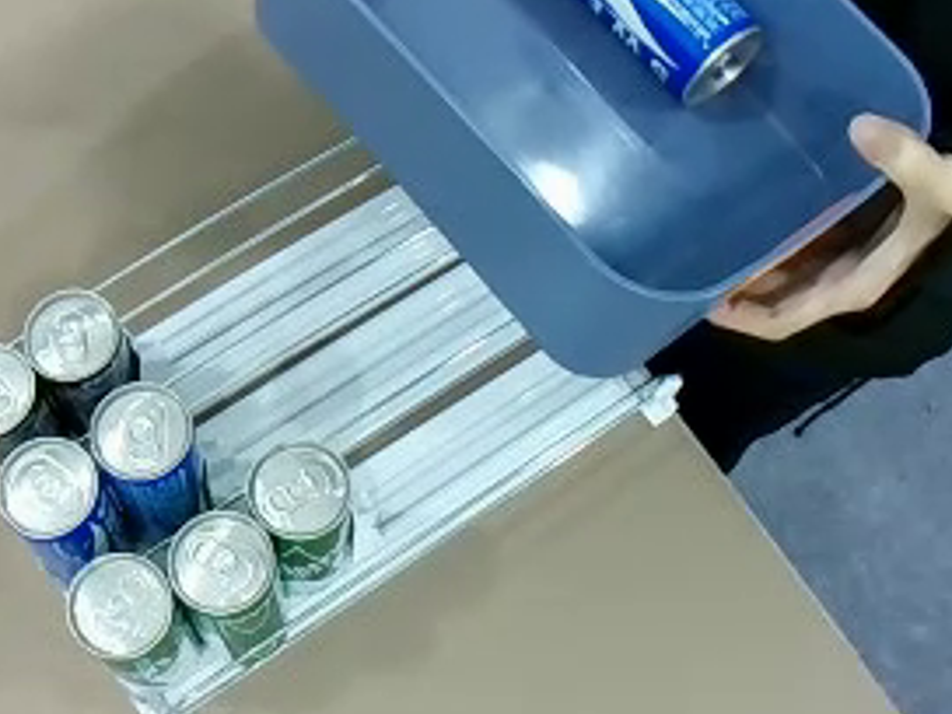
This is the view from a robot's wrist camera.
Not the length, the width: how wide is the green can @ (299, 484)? Roughly 46 mm.
